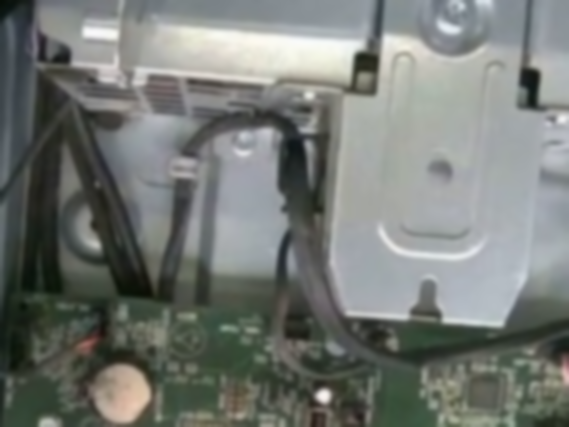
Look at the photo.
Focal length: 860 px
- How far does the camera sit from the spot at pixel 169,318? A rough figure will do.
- 29 centimeters
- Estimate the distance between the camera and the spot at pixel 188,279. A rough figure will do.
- 30 centimeters
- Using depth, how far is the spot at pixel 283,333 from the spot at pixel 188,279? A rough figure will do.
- 4 centimeters
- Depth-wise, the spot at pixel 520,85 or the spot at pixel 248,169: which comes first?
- the spot at pixel 520,85
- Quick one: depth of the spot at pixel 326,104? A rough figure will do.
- 22 centimeters
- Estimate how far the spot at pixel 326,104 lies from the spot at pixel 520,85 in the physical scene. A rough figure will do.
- 5 centimeters
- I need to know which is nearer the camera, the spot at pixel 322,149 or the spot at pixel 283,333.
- the spot at pixel 322,149
